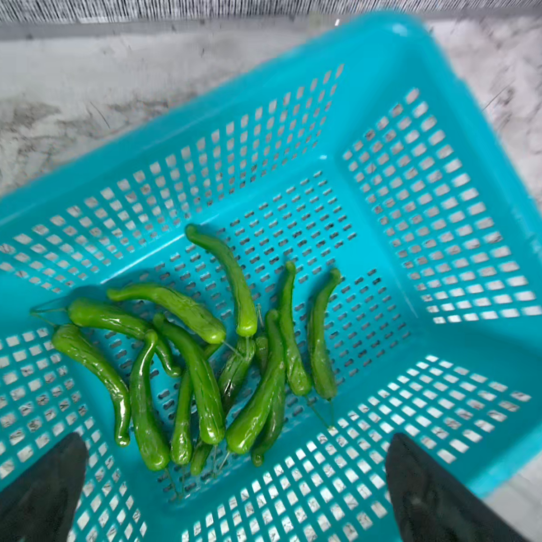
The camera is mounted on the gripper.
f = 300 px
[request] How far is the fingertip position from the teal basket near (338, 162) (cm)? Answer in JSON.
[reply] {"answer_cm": 26.3}
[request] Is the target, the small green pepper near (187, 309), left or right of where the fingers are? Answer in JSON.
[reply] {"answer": "left"}
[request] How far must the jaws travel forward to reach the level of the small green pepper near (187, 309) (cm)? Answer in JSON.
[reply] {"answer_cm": 12.8}
